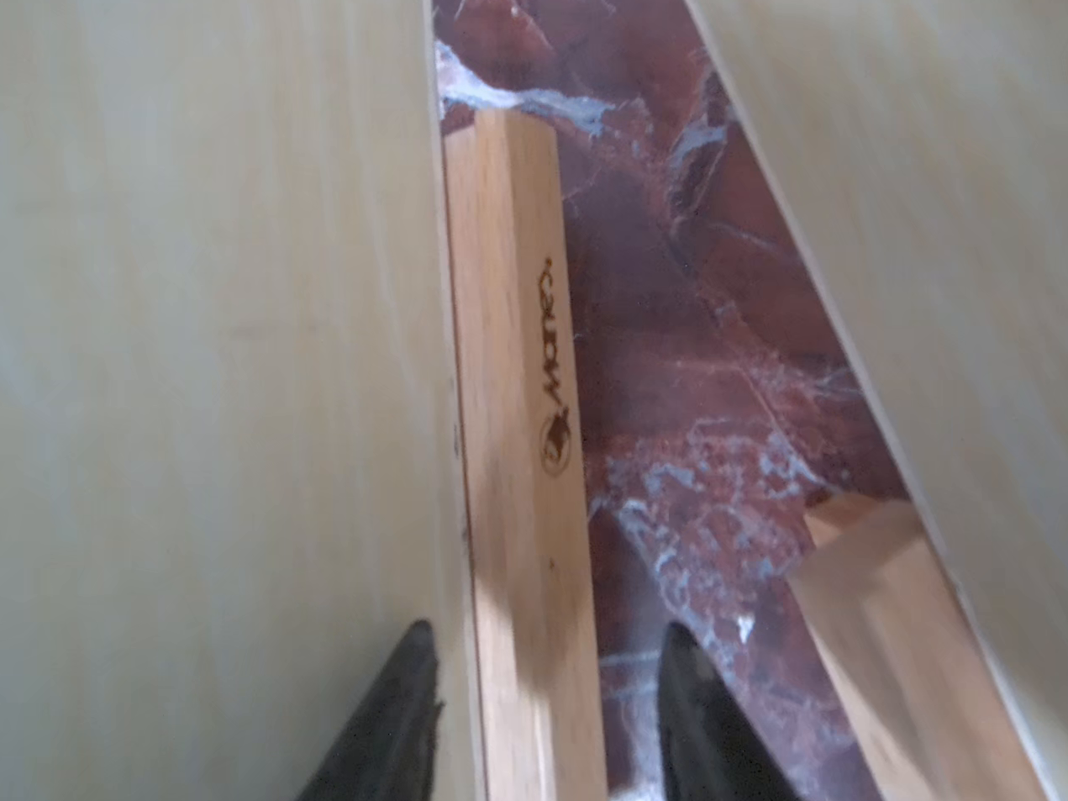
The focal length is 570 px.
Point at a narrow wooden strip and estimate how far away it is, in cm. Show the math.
Position in the image: (507, 250)
Opposite edges: (466, 471), (581, 463)
Size in pixels = √((581 - 466)² + (471 - 463)²) = 115 px
Physical size ≈ 2.2 cm
Depth = focal length × physical size / size in pixels = 570 × 2.2 / 115 = 10.9 cm
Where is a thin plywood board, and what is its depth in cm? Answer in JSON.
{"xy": [978, 170], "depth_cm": 6.8}
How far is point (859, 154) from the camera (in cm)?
8.0
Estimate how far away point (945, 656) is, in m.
0.093
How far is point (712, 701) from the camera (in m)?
0.074
